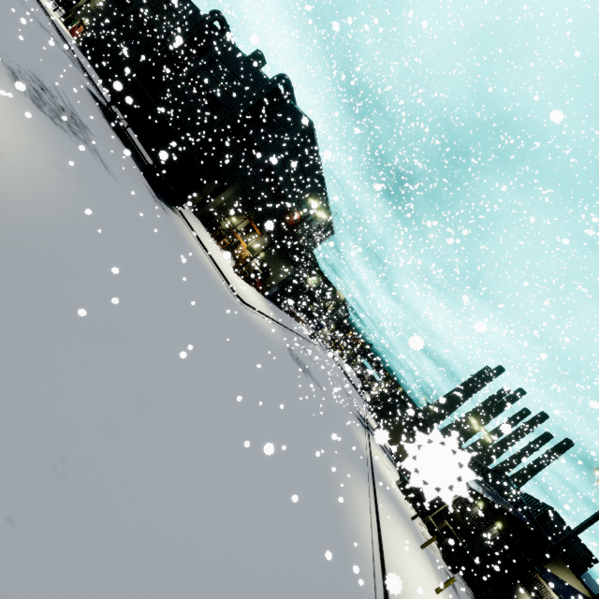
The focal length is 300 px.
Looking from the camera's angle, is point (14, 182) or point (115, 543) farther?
point (14, 182)

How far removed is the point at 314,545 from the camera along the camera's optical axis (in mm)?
8578

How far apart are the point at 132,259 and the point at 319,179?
31.4 metres

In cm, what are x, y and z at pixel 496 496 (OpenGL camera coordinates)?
(2091, -2091, -3178)

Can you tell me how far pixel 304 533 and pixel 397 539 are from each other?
34.4 ft

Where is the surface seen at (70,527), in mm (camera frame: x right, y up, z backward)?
(-2861, -2849, -3744)

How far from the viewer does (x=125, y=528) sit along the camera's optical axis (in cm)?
433

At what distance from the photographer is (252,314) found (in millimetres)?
23281

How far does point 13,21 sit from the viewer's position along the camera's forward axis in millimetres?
18766

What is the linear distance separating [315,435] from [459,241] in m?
12.1

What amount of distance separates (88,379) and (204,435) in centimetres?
314

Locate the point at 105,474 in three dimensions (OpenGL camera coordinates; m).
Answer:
(-2.98, -2.68, -4.59)

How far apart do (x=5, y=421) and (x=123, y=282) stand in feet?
18.8

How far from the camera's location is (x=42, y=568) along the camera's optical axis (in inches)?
129

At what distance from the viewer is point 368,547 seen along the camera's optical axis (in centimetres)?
1217

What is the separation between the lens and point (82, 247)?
27.3 feet

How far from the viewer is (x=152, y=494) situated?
5062mm

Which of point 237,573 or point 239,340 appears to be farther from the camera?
point 239,340

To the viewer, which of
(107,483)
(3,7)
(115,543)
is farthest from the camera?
(3,7)

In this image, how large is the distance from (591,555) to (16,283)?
45.7 m

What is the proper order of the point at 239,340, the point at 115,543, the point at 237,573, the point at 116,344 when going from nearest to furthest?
the point at 115,543, the point at 237,573, the point at 116,344, the point at 239,340

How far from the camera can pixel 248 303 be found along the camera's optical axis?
76.6 ft

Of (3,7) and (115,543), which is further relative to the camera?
(3,7)
